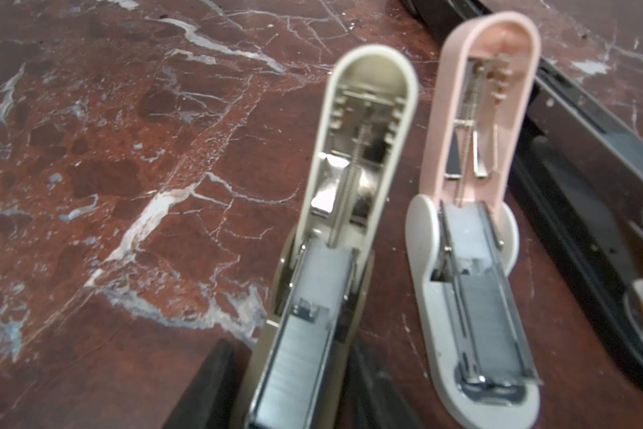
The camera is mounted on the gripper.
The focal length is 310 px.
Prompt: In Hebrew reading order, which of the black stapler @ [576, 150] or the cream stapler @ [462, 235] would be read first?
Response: The black stapler.

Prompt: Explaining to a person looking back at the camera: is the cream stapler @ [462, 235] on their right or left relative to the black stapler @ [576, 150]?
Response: Right.

